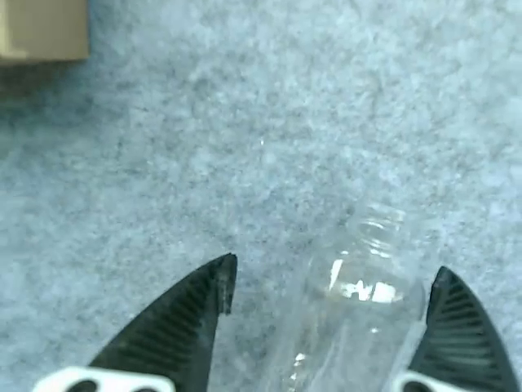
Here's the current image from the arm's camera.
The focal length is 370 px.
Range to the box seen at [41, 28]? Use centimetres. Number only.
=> 8.1
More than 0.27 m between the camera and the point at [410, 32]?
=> No.
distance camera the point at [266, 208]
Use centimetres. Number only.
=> 13.0
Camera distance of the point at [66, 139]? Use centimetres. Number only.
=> 12.1
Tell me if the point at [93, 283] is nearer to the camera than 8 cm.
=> No.
